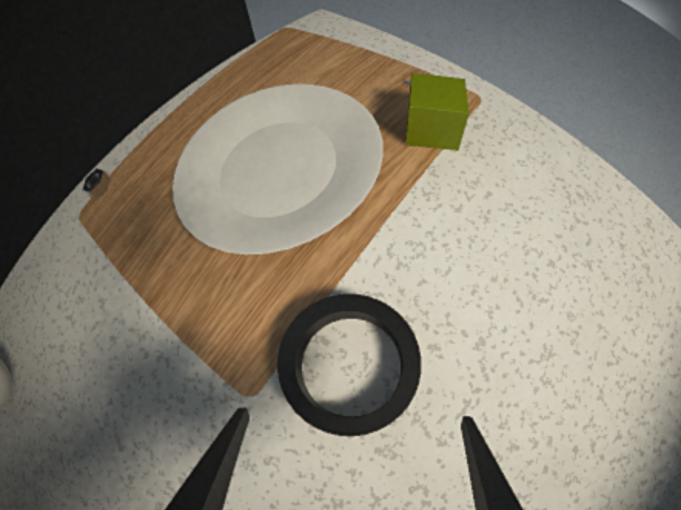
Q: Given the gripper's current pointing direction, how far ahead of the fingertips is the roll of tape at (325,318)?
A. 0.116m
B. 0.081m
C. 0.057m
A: A
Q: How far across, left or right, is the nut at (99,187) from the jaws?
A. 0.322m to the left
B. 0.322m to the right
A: A
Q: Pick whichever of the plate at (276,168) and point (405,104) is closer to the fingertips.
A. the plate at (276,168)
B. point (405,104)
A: A
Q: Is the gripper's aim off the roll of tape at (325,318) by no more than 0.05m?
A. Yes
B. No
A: A
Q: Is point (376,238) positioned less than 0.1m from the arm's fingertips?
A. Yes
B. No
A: B
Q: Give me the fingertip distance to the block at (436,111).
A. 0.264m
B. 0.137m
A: A
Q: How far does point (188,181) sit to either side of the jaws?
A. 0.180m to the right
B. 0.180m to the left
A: B
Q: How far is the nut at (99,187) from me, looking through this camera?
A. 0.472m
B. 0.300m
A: B
